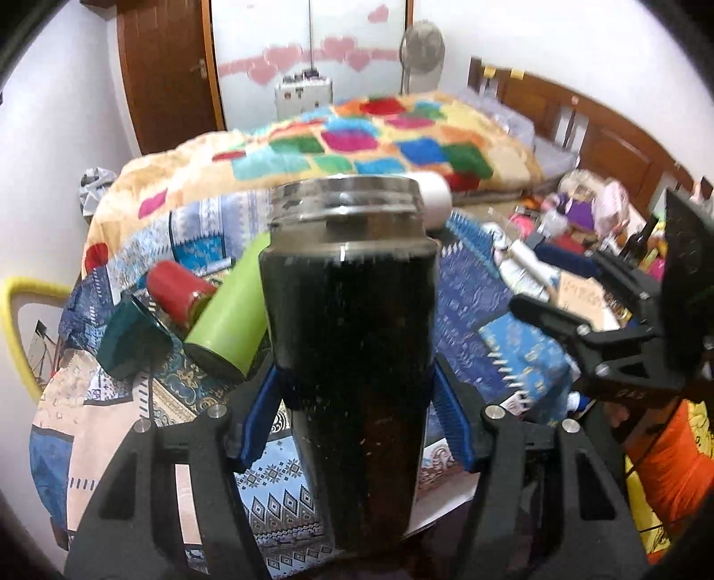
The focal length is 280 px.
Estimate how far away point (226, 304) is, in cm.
22.6
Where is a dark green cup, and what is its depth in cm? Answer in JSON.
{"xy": [132, 339], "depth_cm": 21.0}
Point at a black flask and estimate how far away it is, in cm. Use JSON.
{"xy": [353, 339], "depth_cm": 8.3}
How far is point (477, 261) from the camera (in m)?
0.344
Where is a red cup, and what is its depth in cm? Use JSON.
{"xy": [179, 297], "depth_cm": 24.2}
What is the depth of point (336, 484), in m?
0.097
